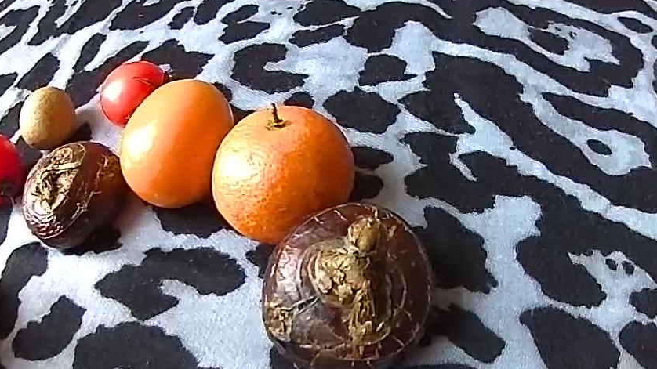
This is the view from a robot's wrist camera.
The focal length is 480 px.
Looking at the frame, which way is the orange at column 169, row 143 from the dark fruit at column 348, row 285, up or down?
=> up
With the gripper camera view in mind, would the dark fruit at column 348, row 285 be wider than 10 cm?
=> no
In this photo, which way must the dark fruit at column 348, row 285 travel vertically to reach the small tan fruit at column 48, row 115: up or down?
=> up
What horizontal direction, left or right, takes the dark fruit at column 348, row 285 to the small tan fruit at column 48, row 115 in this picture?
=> left
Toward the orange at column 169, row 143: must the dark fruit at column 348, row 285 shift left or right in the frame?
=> left
